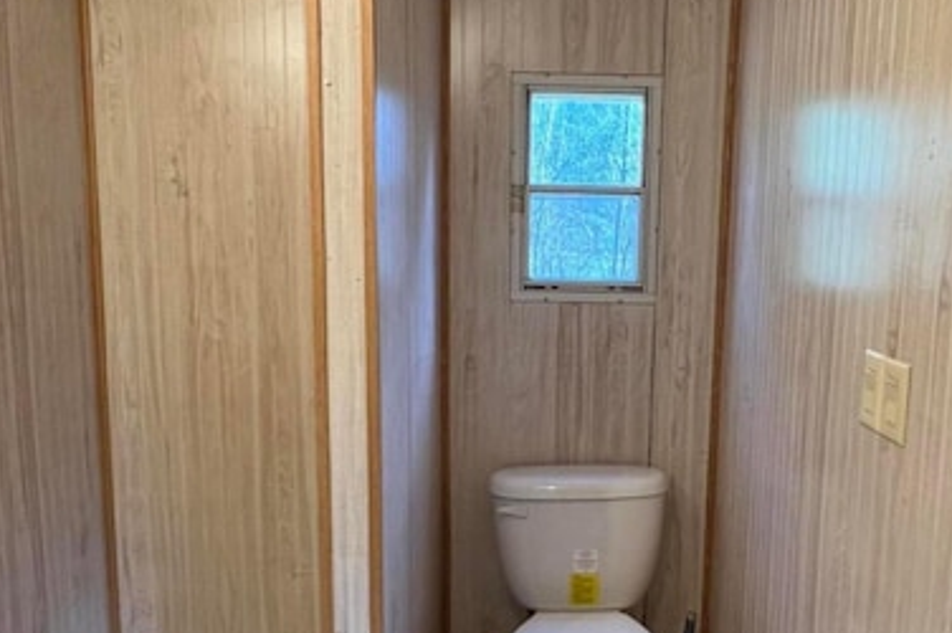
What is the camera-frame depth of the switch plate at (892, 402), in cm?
118.9
